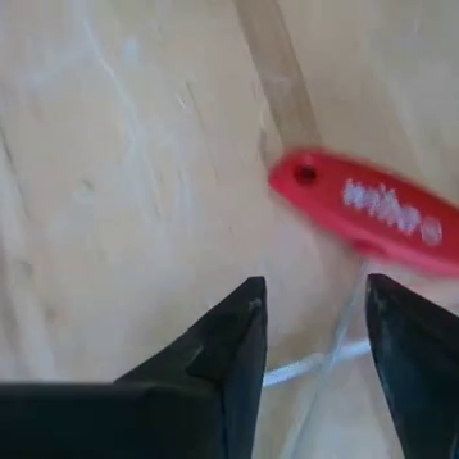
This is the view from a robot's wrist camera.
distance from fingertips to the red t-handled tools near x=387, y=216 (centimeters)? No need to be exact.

4 centimeters in a straight line.

